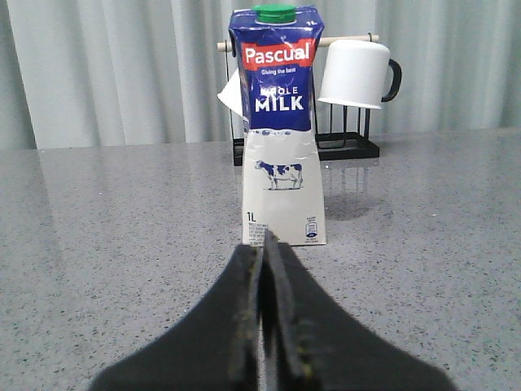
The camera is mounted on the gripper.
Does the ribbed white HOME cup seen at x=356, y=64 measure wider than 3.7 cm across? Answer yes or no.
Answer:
Yes.
